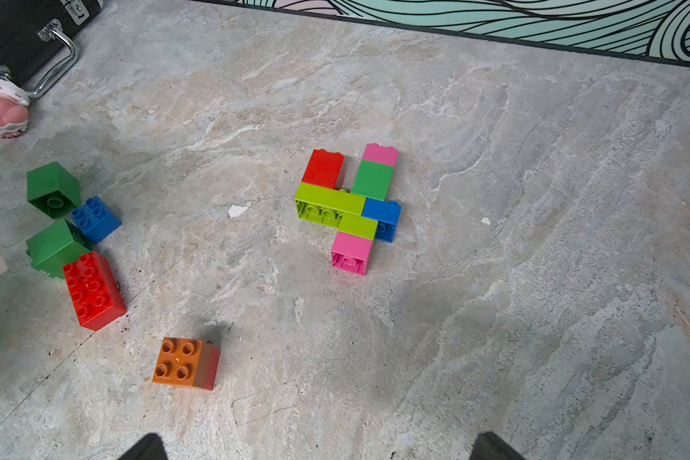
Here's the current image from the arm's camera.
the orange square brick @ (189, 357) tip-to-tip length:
0.046 meters
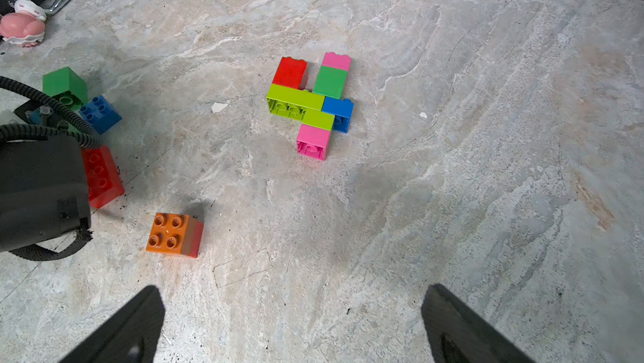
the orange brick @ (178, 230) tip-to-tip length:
0.045 meters
